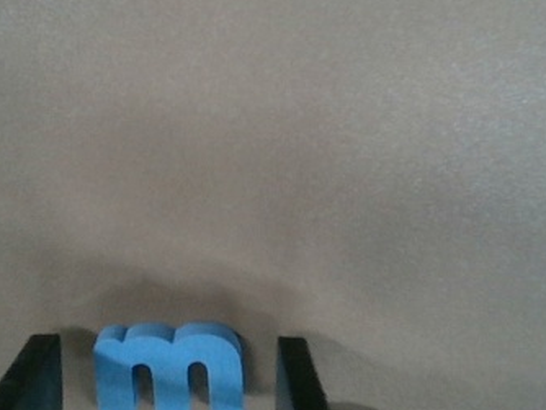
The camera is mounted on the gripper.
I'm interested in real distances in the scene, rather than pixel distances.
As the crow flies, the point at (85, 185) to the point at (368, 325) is 7.7 cm.
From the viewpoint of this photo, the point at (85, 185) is 14.9 cm away.
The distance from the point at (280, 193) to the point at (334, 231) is 1.6 cm.
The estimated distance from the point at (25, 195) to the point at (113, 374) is 4.9 cm.
